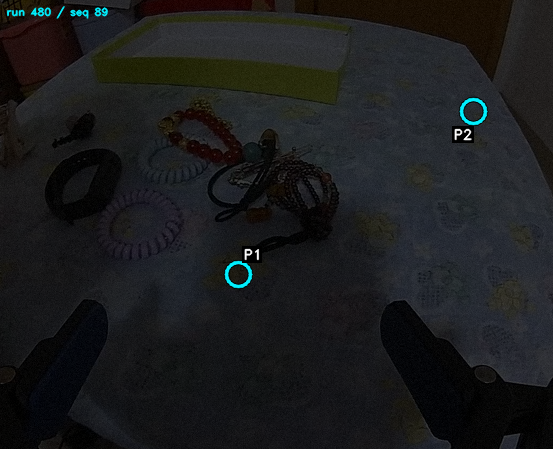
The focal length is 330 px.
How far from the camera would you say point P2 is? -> That's 28.9 centimetres.
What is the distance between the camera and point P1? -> About 17.0 centimetres from the camera.
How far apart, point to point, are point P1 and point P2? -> 29.6 centimetres or so.
